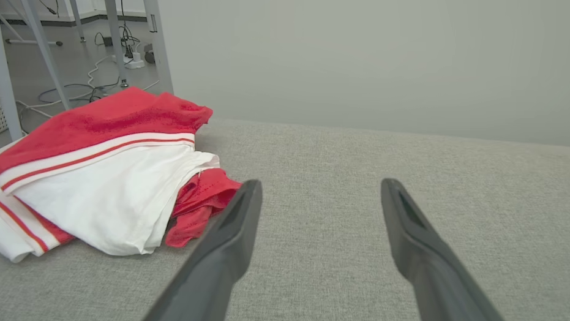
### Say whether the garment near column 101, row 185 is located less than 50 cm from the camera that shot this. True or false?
true

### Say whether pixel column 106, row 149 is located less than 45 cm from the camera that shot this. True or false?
true

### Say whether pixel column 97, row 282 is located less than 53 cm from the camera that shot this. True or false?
true

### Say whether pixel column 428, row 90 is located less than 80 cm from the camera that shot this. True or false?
true

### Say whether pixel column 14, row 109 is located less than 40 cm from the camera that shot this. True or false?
false

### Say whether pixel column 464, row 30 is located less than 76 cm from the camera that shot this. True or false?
true

